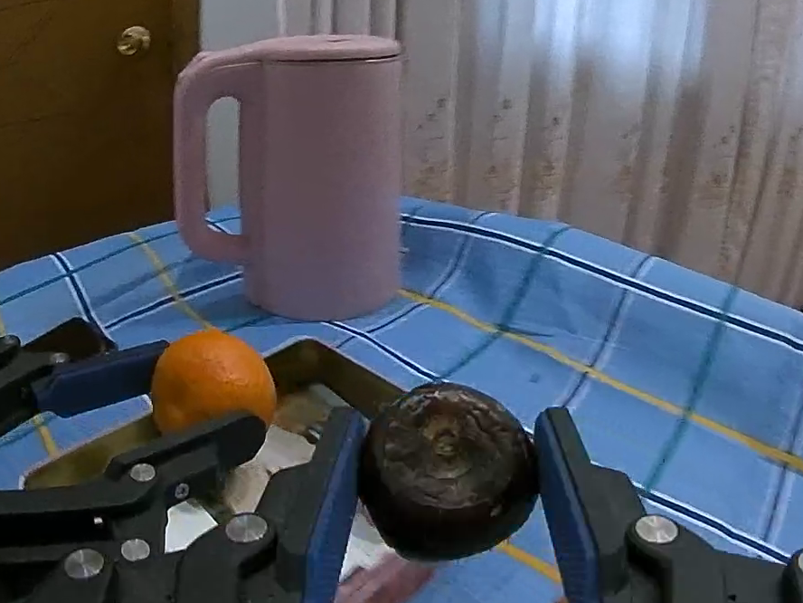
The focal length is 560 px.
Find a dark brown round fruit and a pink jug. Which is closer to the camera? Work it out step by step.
Dark brown round fruit: at (446, 466), depth ≈ 10.6 cm
Pink jug: at (315, 249), depth ≈ 41.5 cm
Compare the depths: 10.6 < 41.5
Closer: dark brown round fruit
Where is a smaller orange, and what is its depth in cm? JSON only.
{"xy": [210, 372], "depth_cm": 16.7}
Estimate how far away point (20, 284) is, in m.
0.381
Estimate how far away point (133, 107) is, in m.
0.919
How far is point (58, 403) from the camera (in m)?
0.152
